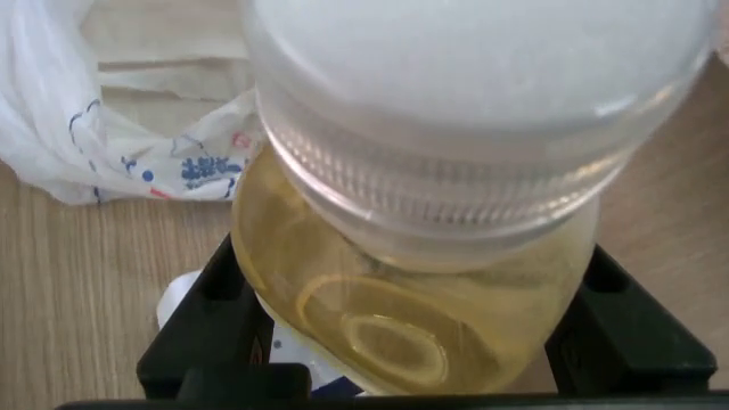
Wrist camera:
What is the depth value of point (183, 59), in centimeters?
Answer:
31.5 centimeters
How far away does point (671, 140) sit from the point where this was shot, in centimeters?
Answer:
32.9 centimeters
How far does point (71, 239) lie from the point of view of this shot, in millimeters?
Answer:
220 millimeters
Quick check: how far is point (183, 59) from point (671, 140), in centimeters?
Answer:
42.9 centimeters
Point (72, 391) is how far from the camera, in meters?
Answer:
0.186 meters
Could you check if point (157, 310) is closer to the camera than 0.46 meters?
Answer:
Yes
